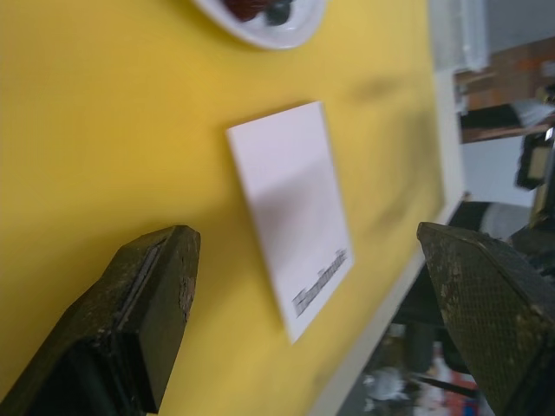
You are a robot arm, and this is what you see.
3D distance between the spot at column 354, row 333 and the spot at column 242, row 180 (m) = 0.125
measured depth of the spot at column 173, row 17 (m) = 0.093
depth of the spot at column 502, row 289 (m) = 0.065
camera range to the spot at column 265, row 397 (m) = 0.123
